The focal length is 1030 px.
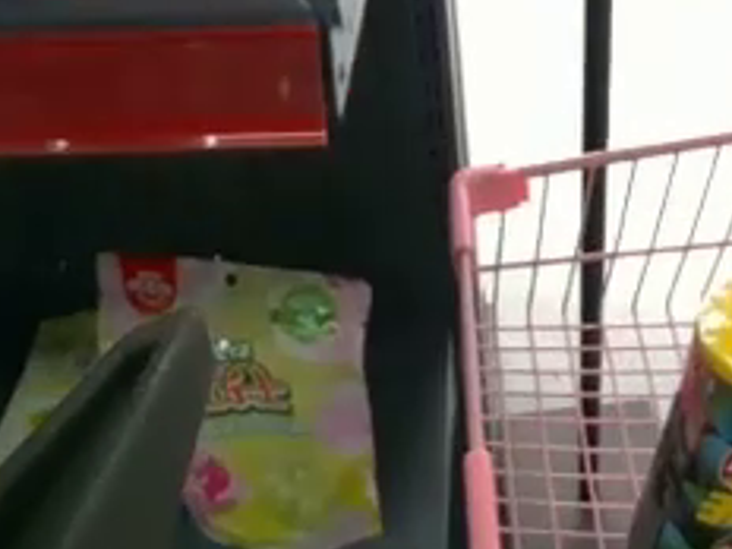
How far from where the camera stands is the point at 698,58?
221.7 centimetres

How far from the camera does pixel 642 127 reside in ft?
6.70

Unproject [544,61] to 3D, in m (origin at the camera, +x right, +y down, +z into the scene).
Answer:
(0.376, -0.441, 2.180)

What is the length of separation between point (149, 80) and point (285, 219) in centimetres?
42.7

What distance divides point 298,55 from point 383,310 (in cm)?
47.2

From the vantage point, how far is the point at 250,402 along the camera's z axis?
24.99 inches

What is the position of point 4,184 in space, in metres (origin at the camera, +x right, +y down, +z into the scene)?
(-0.260, -0.063, 0.816)

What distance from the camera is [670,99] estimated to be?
2.12 m

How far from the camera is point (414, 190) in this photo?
2.561 feet

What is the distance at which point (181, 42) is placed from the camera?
377mm

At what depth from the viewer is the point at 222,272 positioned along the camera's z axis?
62.7 centimetres

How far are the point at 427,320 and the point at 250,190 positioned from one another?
0.543ft

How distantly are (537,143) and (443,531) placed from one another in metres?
1.38

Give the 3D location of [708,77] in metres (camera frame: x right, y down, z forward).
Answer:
(0.728, -0.419, 2.168)

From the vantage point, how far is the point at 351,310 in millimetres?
599

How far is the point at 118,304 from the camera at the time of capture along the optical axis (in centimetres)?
65.2

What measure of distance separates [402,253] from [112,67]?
45.4 cm
